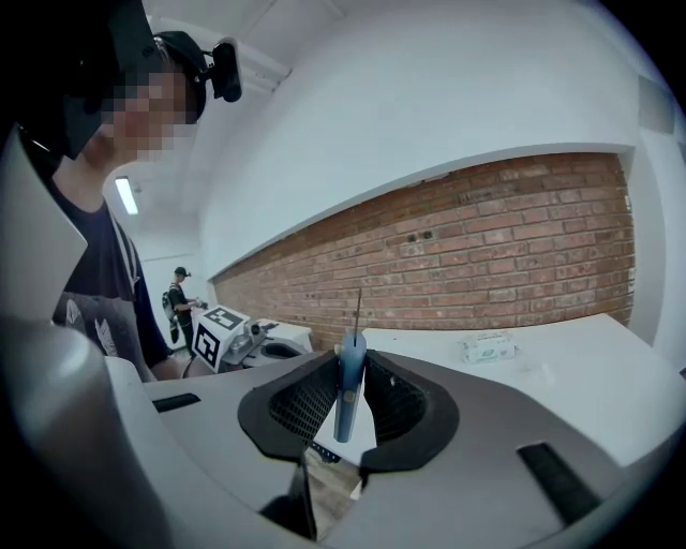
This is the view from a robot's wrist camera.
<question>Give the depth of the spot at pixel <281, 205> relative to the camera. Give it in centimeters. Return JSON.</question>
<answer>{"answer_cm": 96.3}</answer>
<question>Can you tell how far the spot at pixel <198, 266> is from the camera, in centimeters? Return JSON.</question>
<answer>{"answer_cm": 319.6}</answer>
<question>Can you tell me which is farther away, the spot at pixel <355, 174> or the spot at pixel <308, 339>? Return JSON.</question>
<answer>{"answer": "spot at pixel <308, 339>"}</answer>
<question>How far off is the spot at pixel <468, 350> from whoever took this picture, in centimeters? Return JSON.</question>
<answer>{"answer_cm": 40.6}</answer>
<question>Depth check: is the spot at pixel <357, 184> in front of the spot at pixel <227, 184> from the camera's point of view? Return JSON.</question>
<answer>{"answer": true}</answer>
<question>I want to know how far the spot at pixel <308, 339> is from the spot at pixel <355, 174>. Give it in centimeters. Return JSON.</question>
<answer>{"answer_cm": 99.7}</answer>
